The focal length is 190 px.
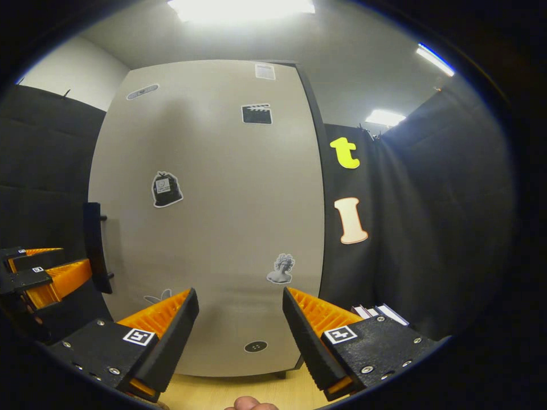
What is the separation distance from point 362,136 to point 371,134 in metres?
0.111

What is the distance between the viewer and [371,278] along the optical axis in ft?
2.689

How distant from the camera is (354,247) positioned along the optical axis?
88.3 centimetres

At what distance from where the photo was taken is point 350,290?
80.8cm

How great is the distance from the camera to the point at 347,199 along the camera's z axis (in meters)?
1.012

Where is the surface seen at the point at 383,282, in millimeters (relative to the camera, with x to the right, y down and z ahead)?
(614, 451, 763)

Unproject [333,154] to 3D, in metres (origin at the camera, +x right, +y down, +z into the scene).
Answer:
(0.416, -0.386, 1.152)

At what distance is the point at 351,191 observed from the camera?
1031mm

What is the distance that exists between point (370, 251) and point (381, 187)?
0.441 metres

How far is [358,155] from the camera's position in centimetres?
113.7

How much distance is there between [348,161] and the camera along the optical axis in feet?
3.678

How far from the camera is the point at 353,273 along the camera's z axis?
2.741ft

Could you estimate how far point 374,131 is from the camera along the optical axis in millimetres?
1212

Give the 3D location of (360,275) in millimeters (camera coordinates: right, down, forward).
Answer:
(487, 411, 830)
